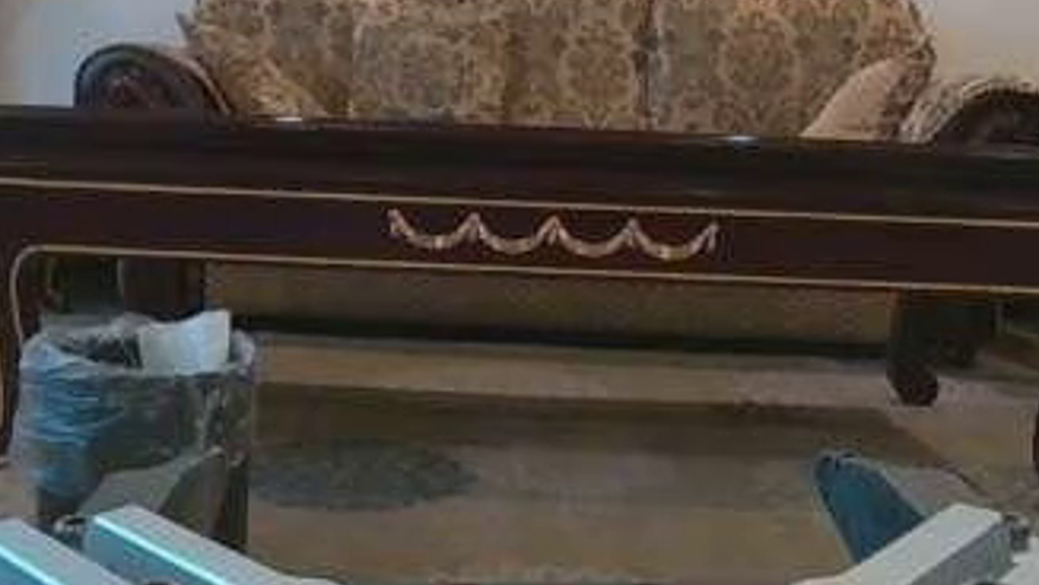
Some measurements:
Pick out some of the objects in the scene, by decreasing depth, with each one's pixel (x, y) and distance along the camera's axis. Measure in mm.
1. floral cushion: [878, 96]; 3094 mm
2. floral cushion: [252, 84]; 3043 mm

